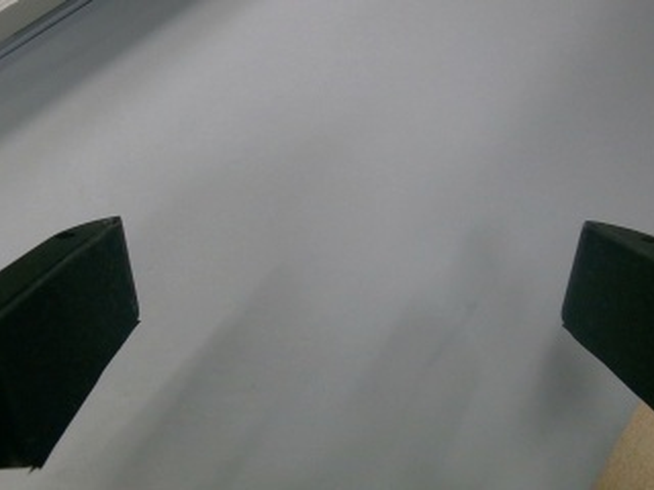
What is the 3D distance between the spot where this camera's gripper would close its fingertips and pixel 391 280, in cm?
2.2

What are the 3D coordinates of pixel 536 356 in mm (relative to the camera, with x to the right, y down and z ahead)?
(55, 29, 117)

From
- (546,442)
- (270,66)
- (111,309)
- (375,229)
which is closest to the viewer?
(111,309)

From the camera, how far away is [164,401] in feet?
0.381

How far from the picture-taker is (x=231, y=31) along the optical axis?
18.1 centimetres

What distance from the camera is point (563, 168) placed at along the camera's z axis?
0.144 metres

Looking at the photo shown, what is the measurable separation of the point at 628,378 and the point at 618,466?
1.60 inches

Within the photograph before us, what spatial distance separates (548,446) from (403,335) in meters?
0.043

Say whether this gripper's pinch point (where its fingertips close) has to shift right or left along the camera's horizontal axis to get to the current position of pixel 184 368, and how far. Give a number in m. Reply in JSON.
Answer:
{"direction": "left", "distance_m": 0.046}

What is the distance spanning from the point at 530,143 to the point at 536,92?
2.4 cm

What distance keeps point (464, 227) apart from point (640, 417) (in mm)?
65

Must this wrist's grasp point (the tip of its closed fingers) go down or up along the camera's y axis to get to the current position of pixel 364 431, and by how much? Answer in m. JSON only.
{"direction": "down", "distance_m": 0.045}

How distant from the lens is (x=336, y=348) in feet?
0.395

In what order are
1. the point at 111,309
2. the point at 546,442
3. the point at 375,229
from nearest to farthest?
the point at 111,309 < the point at 546,442 < the point at 375,229

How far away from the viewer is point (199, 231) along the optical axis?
13.9 cm

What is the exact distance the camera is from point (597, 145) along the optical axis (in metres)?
0.147

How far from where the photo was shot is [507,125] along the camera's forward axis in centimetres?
15.2

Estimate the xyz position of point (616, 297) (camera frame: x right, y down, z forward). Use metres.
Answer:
(0.052, 0.009, 0.081)

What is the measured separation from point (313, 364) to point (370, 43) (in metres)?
0.126

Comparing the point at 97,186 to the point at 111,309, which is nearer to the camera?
the point at 111,309

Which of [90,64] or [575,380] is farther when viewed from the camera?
[90,64]

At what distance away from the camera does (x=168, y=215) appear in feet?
0.468

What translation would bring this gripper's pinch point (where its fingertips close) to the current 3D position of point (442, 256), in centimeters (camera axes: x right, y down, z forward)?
(2.6, 0.1, 2.0)

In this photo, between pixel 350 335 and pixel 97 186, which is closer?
pixel 350 335

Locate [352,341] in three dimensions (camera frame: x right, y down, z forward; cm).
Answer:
(0.7, 2.6, 12.1)

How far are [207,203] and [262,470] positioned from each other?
0.081 m

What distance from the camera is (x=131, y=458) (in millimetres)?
110
